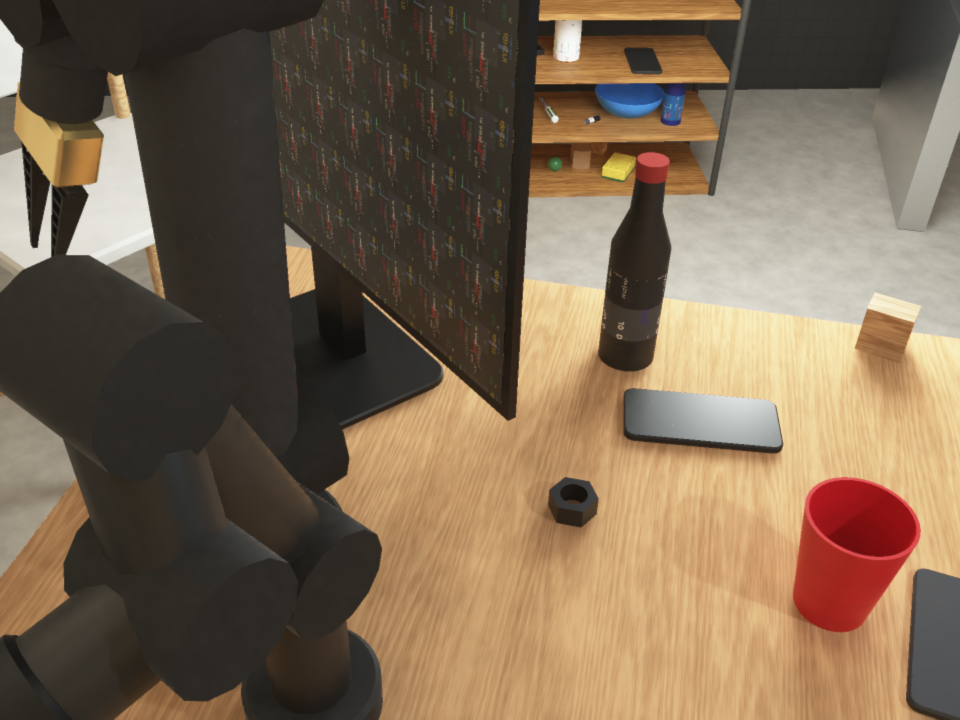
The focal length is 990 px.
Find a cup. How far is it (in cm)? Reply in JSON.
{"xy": [859, 527], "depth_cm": 79.9}
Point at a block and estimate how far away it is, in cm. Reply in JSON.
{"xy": [887, 327], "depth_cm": 105.2}
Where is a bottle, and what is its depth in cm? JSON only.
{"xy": [637, 272], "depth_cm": 96.9}
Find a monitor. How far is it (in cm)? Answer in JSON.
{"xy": [408, 194], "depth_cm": 77.5}
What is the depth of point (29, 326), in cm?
41.9
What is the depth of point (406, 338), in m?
1.067
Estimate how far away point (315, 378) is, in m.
1.011
